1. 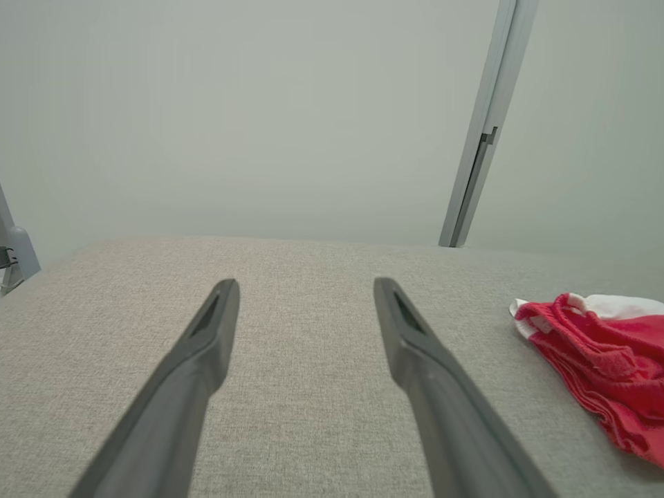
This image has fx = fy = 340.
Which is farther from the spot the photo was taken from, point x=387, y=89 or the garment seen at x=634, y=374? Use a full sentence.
Of point x=387, y=89 and the garment seen at x=634, y=374, the one with the larger depth is point x=387, y=89.

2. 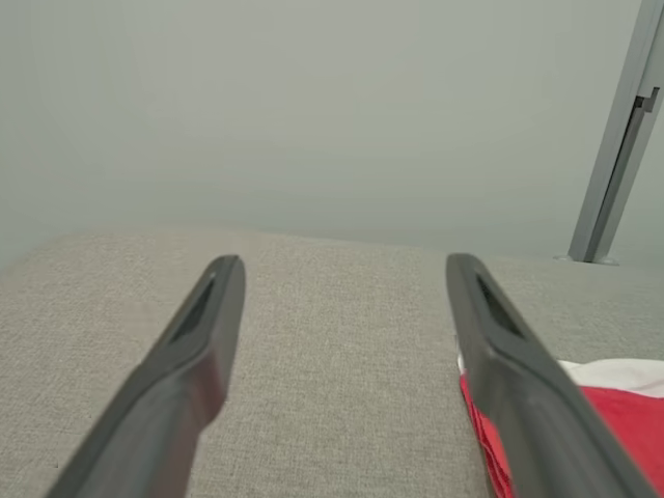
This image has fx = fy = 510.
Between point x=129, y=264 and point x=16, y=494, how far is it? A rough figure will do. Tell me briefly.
Point x=129, y=264 lies at a distance from point x=16, y=494 of about 22cm.

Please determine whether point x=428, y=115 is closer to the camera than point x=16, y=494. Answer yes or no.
No

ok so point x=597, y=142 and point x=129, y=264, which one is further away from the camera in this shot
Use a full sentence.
Between point x=129, y=264 and point x=597, y=142, the one that lies farther from the camera is point x=597, y=142.

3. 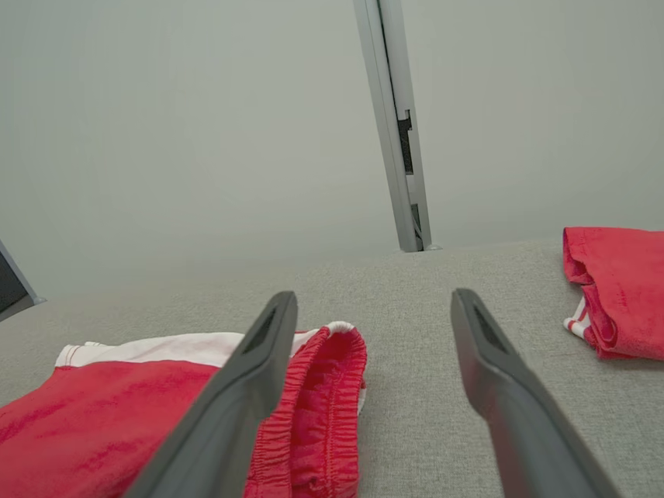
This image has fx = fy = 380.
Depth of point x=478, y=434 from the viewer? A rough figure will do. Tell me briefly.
Point x=478, y=434 has a depth from the camera of 21cm.

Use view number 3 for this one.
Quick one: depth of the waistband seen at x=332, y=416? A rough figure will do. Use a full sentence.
Seen from the camera, the waistband seen at x=332, y=416 lies at a depth of 21cm.

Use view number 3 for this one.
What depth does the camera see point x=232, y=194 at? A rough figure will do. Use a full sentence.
From where the picture was taken, point x=232, y=194 is about 80cm away.

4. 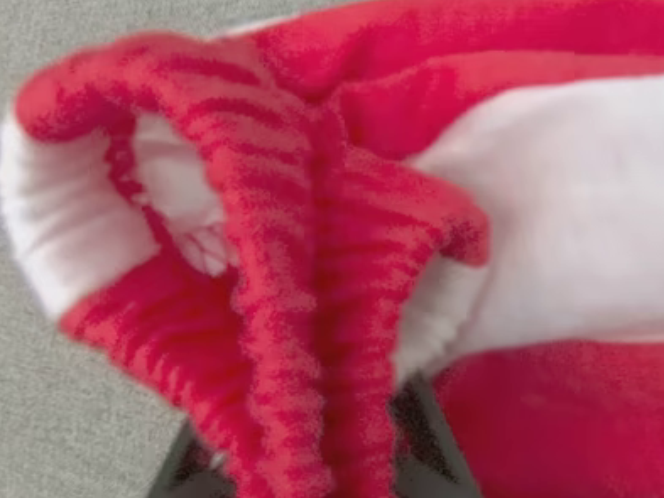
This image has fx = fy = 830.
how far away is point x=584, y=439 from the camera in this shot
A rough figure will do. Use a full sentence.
From where the picture was taken, point x=584, y=439 is about 11cm away.

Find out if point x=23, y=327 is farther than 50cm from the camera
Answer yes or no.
No

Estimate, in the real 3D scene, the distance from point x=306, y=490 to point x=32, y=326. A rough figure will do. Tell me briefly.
The real-world distance between point x=306, y=490 and point x=32, y=326 is approximately 17cm.

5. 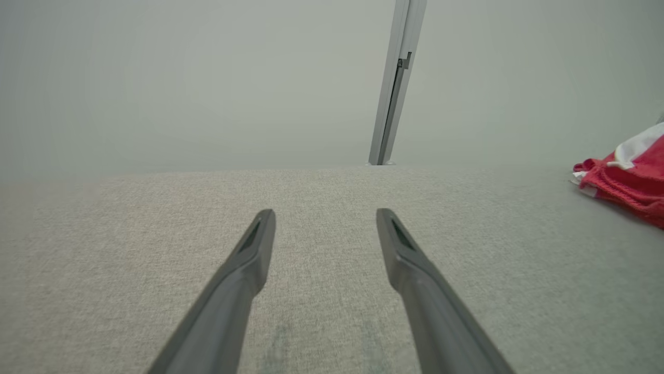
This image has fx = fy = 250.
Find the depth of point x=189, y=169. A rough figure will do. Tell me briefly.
The z-distance from the camera to point x=189, y=169 is 57cm.

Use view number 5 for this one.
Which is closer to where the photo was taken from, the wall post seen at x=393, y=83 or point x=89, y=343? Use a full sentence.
Checking the wall post seen at x=393, y=83 against point x=89, y=343, the one with less depth is point x=89, y=343.

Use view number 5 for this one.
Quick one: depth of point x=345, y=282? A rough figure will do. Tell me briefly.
The distance between the lens and point x=345, y=282 is 17cm.

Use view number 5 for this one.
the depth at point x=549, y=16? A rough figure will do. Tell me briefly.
Along the camera's viewing axis, point x=549, y=16 is 58cm out.

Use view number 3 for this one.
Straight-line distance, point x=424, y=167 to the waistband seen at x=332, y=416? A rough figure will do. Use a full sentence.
The actual distance between point x=424, y=167 and the waistband seen at x=332, y=416 is close to 57cm.

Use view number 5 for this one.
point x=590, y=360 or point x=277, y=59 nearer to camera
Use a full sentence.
Of point x=590, y=360 and point x=277, y=59, the shallower in depth is point x=590, y=360.

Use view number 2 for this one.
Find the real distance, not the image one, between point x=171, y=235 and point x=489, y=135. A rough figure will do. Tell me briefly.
Taking depth into account, point x=171, y=235 and point x=489, y=135 are 45cm apart.

